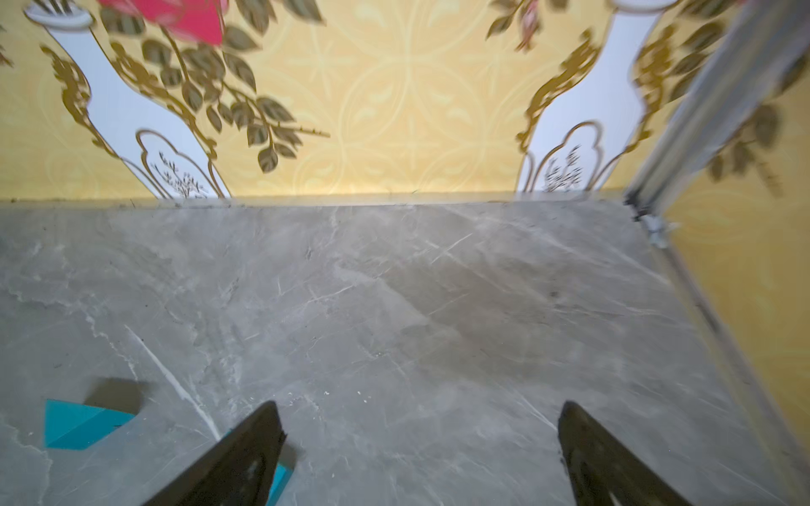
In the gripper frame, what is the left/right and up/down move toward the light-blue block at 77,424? 10.2 in left, then 4.9 in down
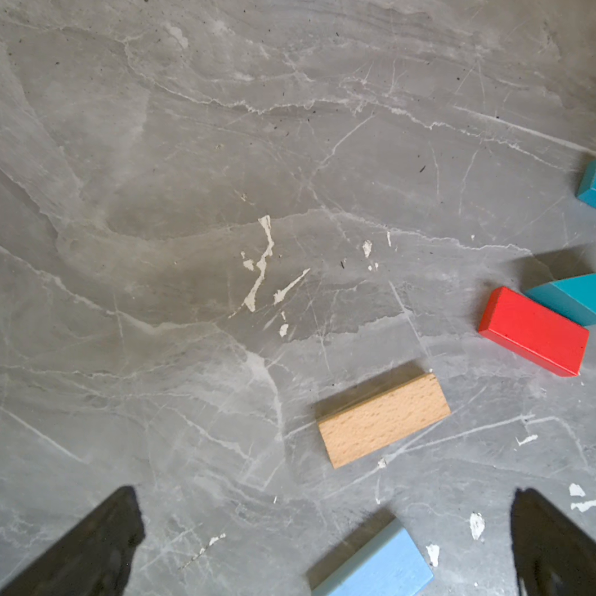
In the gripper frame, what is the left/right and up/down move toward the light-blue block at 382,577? 1.3 in right, then 4.8 in down
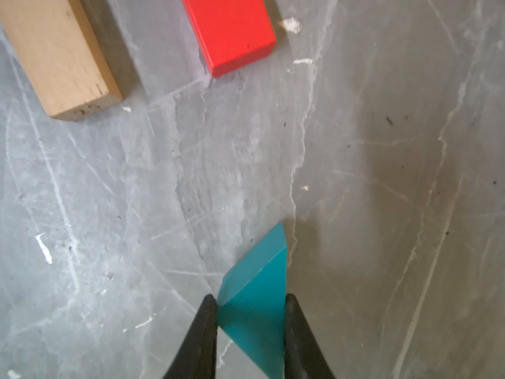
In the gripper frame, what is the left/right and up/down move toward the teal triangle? 0.1 in right, then 0.5 in up
